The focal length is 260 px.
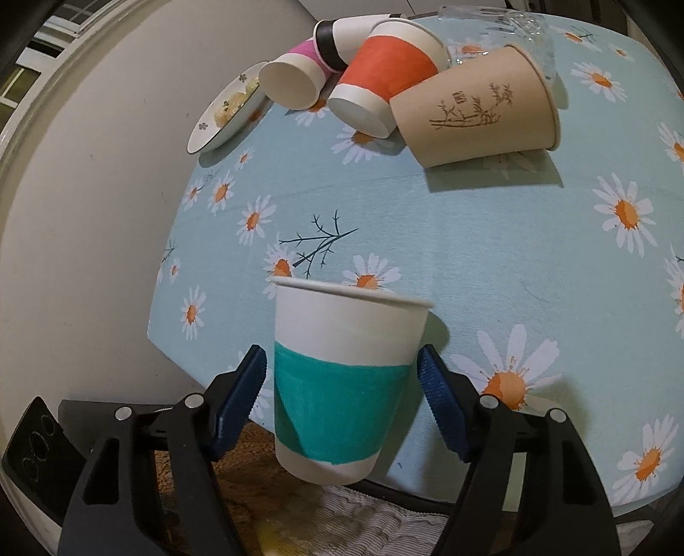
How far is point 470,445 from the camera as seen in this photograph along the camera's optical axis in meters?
0.058

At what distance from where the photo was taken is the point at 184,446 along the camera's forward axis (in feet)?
0.170

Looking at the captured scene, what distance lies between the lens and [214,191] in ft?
1.034

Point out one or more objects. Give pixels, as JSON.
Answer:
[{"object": "clear glass", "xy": [505, 25]}, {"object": "teal band", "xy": [342, 385]}]

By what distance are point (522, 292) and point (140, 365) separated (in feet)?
2.618

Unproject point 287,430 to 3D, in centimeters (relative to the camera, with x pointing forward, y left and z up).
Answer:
(9.9, 2.2, -6.3)

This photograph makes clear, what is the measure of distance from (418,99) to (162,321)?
39.7 cm

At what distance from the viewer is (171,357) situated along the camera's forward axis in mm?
284

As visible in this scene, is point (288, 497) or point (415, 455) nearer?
point (415, 455)

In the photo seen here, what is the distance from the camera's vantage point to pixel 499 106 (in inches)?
3.41

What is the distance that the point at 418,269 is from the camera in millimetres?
148

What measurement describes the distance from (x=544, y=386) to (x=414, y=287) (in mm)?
94

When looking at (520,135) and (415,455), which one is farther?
(415,455)

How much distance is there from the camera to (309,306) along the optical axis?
89 mm

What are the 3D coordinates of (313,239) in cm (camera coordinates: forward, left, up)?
(19.6, 1.9, 3.4)

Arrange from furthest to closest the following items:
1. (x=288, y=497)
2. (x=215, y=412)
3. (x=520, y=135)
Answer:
(x=288, y=497) > (x=520, y=135) > (x=215, y=412)

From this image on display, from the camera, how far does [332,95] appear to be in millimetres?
151

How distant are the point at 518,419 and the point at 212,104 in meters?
0.605
